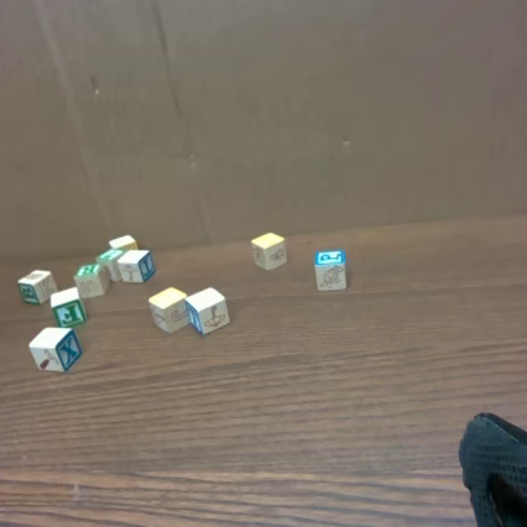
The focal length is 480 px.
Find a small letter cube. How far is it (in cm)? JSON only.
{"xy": [167, 305], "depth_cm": 46.4}
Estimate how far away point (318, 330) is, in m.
0.431
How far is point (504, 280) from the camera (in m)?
0.448
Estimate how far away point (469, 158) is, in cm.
55.9
